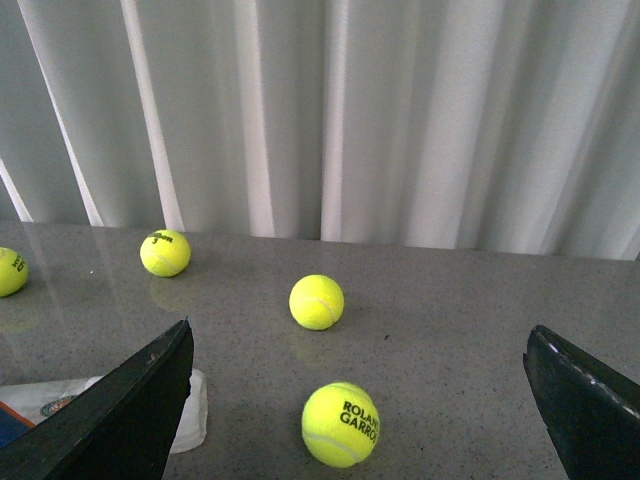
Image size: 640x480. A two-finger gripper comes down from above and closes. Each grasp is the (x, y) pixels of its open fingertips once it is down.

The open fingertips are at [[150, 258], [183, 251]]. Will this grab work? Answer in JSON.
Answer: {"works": false, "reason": "too_narrow"}

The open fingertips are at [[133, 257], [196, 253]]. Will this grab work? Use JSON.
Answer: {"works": true}

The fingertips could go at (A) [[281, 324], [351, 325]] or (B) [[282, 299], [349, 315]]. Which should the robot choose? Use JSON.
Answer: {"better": "B", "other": "misses"}

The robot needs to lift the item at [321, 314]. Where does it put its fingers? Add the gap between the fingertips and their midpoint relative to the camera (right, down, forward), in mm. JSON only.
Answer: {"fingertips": [[283, 302], [348, 302]], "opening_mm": 81, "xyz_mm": [-5, 71, 497]}

